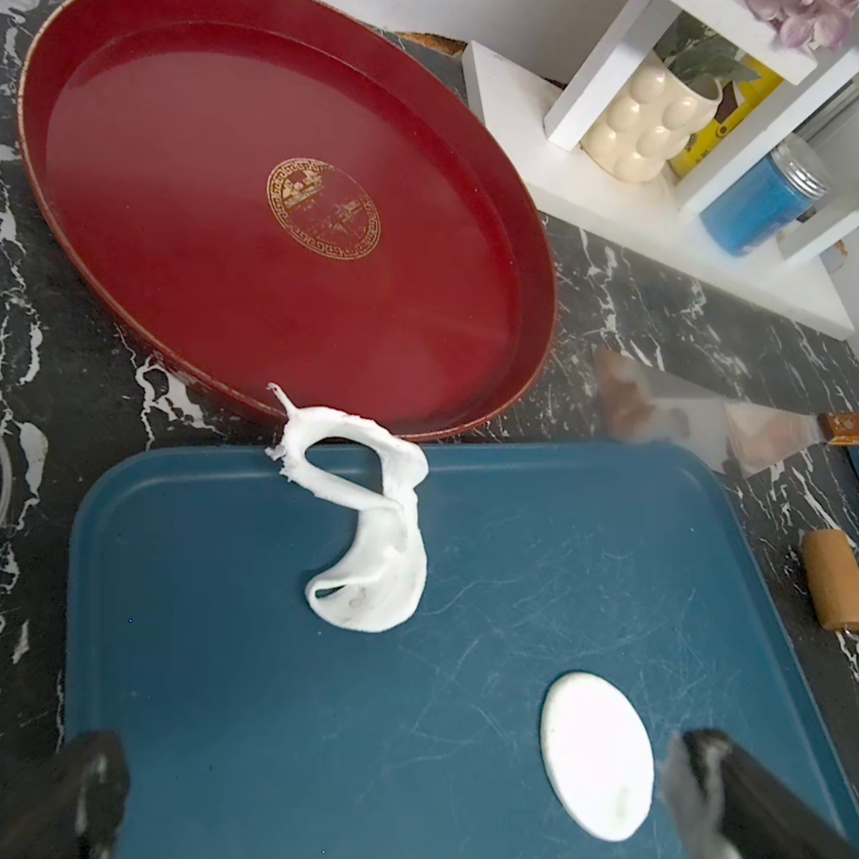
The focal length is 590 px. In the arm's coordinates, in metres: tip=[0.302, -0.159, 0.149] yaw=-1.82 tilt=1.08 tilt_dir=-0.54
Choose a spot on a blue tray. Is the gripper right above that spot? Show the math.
Blue tray: pixel (349, 821)
Spot straight below the gripper: (215, 781)
Gap right in the image ~ 0.050 m
Gap up in the image ~ -0.012 m
Image right, in the arm's axes = (cos(yaw), sin(yaw)) = (cos(-1.82), sin(-1.82)) = (-0.247, -0.969)
Image up, in the arm's axes = (-sin(yaw), cos(yaw)) = (0.969, -0.247)
Move = gap right * image right + gap up * image up = 0.050 * (-0.247, -0.969) + (-0.012) * (0.969, -0.247) = (-0.024, -0.045) m
Target = tip + move = (0.302, -0.159) + (-0.024, -0.045) = (0.278, -0.204) m
Length of the move = sqrt((-0.024)**2 + (-0.045)**2) = 0.051 m
Lined up (within 0.02 m)? 0.051 >= 0.02, so no
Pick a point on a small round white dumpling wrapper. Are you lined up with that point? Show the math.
Small round white dumpling wrapper: pixel (593, 738)
Spot straight below the gripper: (215, 781)
Gap right in the image ~ 0.169 m
Gap up in the image ~ 0.017 m
Image right, in the arm's axes = (cos(yaw), sin(yaw)) = (cos(-1.82), sin(-1.82)) = (-0.247, -0.969)
Image up, in the arm's axes = (-sin(yaw), cos(yaw)) = (0.969, -0.247)
Move = gap right * image right + gap up * image up = 0.169 * (-0.247, -0.969) + 0.017 * (0.969, -0.247) = (-0.025, -0.168) m
Target = tip + move = (0.302, -0.159) + (-0.025, -0.168) = (0.277, -0.327) m
Length of the move = sqrt((-0.025)**2 + (-0.168)**2) = 0.170 m
Lined up (within 0.02 m)? 0.170 >= 0.02, so no
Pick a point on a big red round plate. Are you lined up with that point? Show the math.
Big red round plate: pixel (292, 215)
Spot straight below the gripper: (215, 781)
Gap right in the image ~ 0.000 m
Gap up in the image ~ 0.260 m
Image right, in the arm's axes = (cos(yaw), sin(yaw)) = (cos(-1.82), sin(-1.82)) = (-0.247, -0.969)
Image up, in the arm's axes = (-sin(yaw), cos(yaw)) = (0.969, -0.247)
Move = gap right * image right + gap up * image up = 0.000 * (-0.247, -0.969) + 0.260 * (0.969, -0.247) = (0.252, -0.064) m
Target = tip + move = (0.302, -0.159) + (0.252, -0.064) = (0.554, -0.223) m
Length of the move = sqrt(0.252**2 + (-0.064)**2) = 0.260 m
Lined up (within 0.02 m)? 0.260 >= 0.02, so no
